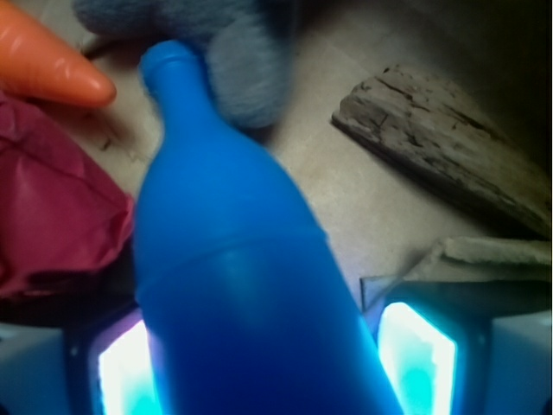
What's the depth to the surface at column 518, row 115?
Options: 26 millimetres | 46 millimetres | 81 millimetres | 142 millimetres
81 millimetres
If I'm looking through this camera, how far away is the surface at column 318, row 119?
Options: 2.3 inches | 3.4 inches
3.4 inches
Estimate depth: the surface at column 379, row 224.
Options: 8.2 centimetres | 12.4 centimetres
8.2 centimetres
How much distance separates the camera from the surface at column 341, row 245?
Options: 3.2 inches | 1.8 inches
3.2 inches
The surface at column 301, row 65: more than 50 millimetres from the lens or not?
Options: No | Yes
Yes
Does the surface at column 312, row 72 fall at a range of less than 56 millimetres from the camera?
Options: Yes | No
No
